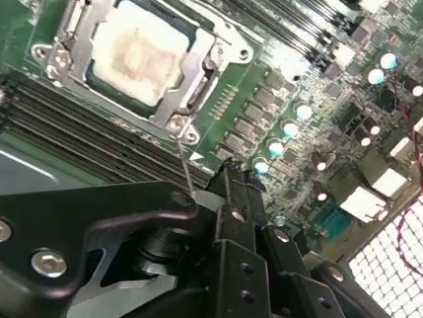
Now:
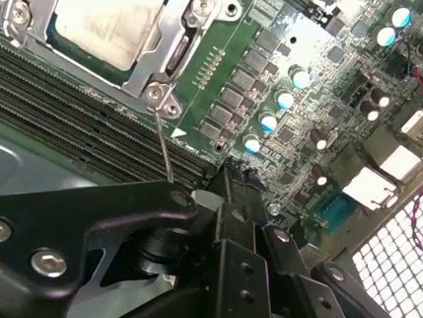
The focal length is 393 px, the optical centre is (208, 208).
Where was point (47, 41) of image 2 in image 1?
[85, 82]
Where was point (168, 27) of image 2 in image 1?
[189, 69]
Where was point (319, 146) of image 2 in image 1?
[320, 168]
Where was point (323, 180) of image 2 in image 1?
[323, 196]
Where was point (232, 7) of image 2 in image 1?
[244, 52]
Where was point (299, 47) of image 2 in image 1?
[301, 84]
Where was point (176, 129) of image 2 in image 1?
[194, 153]
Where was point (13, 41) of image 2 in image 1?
[55, 82]
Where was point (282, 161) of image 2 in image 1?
[287, 179]
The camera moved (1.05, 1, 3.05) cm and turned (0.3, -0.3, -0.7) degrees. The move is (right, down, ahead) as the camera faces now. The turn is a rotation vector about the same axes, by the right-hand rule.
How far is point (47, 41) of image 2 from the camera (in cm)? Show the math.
Match in image 1: (85, 82)
Lens distortion: small
With the camera's turn undone = (85, 82) rotated by (-0.3, 0.3, 0.7) degrees = (89, 83)
Parallax in x = 89 - 47 = 42 px
Pixels from centre = 89 - 208 = -119 px
Depth = (focal length * move right - pixels from centre * move ahead) / parallax = (393 * 1.05 - (-119) * 3.05) / 42 = (412.65 - (-362.95)) / 42 = 775.6 / 42 = 18.5 cm
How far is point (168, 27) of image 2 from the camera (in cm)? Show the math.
Match in image 1: (189, 69)
Lens distortion: small
With the camera's turn undone = (189, 69) rotated by (-0.3, 0.3, 0.7) degrees = (193, 71)
Parallax in y = 71 - 27 = 44 px
Pixels from centre = 71 - 208 = -137 px
Depth = (focal length * move down - pixels from centre * move ahead) / parallax = (393 * 1 - (-137) * 3.05) / 44 = (393 - (-417.85)) / 44 = 810.85 / 44 = 18.4 cm
